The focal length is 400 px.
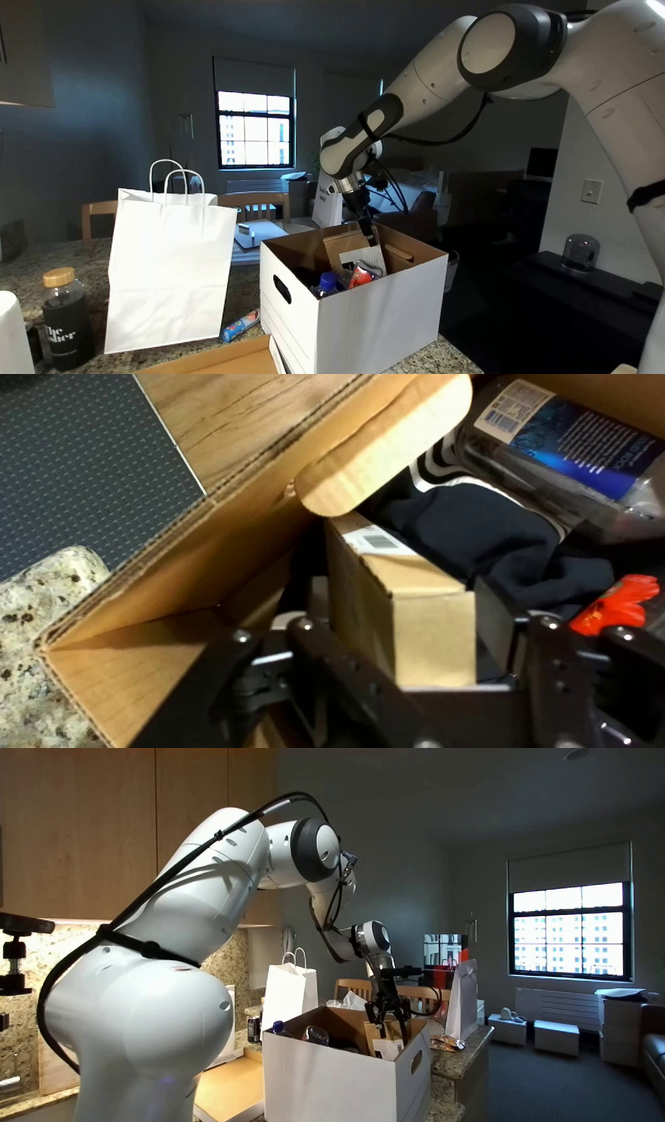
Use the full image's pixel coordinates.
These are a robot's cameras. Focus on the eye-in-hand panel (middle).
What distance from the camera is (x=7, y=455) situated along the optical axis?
3.972 ft

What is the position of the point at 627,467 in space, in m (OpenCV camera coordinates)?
(0.177, -0.056, 0.243)

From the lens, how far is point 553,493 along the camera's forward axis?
0.901ft

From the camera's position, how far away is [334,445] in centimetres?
18.7

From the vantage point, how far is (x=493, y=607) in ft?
0.480

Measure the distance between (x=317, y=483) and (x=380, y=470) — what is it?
0.103 feet

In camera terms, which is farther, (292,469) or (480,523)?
(480,523)

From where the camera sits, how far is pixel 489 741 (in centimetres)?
8.2

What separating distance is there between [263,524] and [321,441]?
7.1cm

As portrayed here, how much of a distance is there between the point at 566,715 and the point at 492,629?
0.238 feet

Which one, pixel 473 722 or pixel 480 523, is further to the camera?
pixel 480 523

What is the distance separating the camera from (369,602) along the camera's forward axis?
149mm

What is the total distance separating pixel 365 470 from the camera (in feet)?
0.637

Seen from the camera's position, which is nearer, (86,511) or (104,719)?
(104,719)

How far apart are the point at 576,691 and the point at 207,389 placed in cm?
138.2

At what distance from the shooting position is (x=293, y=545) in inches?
14.90

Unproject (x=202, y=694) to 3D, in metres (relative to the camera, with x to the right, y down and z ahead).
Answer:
(-0.030, 0.031, 0.092)
